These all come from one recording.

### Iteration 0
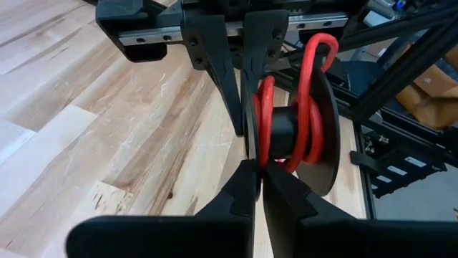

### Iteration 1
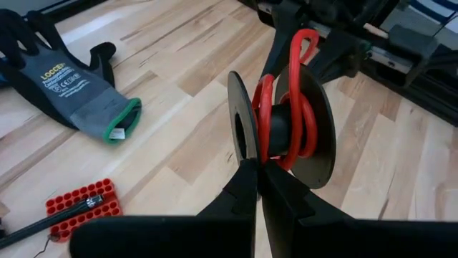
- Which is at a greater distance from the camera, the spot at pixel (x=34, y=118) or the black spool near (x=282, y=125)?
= spot at pixel (x=34, y=118)
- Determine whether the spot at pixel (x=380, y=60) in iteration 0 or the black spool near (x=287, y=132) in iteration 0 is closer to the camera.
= black spool near (x=287, y=132) in iteration 0
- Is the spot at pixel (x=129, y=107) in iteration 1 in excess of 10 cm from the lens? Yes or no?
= yes
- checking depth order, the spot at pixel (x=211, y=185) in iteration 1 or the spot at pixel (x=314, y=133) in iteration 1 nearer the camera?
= spot at pixel (x=314, y=133) in iteration 1
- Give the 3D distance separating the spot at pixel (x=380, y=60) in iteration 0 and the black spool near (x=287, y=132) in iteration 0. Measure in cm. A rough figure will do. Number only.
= 158
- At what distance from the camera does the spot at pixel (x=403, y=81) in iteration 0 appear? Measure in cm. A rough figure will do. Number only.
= 40
